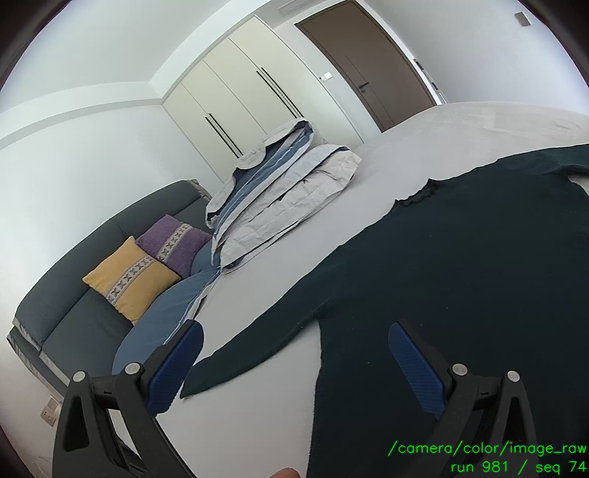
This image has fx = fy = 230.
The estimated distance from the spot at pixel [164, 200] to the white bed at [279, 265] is 143.9 centimetres.
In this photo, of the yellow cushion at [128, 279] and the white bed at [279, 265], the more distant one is the yellow cushion.
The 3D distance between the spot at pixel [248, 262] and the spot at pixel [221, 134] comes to 207.9 centimetres.
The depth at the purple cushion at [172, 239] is 123.2 centimetres.
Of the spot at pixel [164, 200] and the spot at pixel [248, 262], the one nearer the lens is the spot at pixel [248, 262].
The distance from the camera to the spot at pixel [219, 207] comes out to 100.3 centimetres.
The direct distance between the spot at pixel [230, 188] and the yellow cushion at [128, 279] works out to 72.9 centimetres.
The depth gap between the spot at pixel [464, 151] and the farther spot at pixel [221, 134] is 180.6 centimetres.
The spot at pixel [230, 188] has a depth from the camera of 96.4 centimetres.
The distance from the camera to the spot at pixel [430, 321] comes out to 20.2 centimetres.
